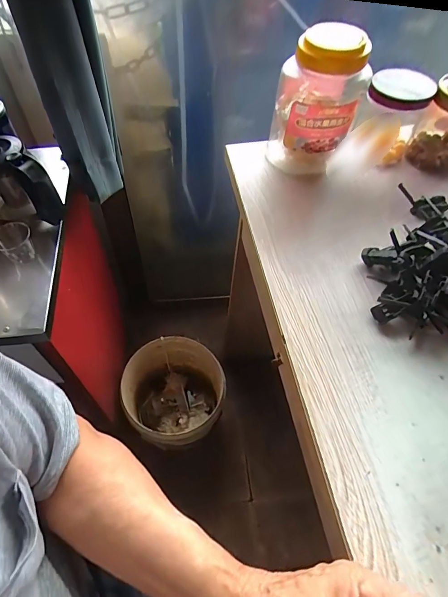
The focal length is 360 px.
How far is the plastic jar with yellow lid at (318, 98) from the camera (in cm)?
50.6
